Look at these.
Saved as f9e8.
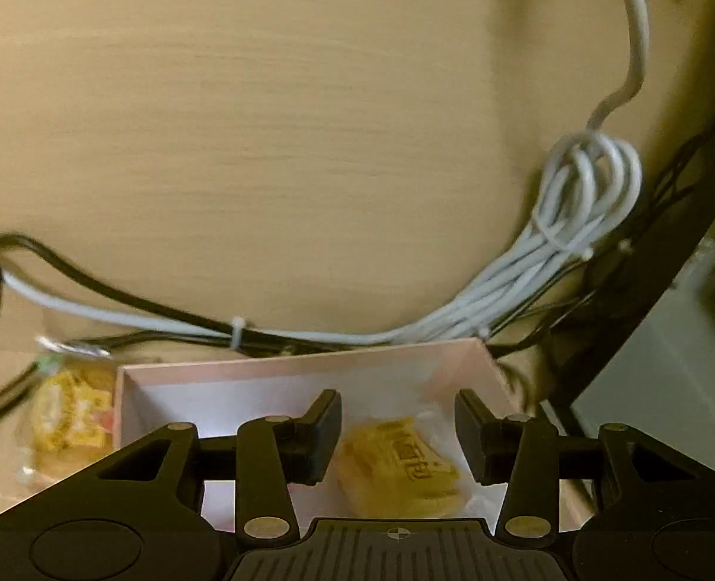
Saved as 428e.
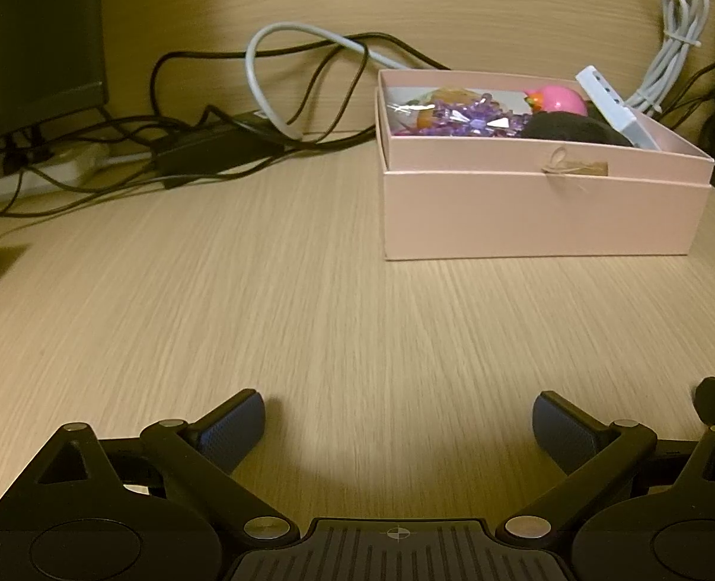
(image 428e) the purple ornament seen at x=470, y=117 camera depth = 0.25 m
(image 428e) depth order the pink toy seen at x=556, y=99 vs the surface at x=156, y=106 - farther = The surface at x=156, y=106
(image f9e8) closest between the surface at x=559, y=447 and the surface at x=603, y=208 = The surface at x=559, y=447
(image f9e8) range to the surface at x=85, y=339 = 0.25 m
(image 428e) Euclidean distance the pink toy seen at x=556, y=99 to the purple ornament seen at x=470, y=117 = 0.09 m
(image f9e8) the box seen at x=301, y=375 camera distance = 0.22 m
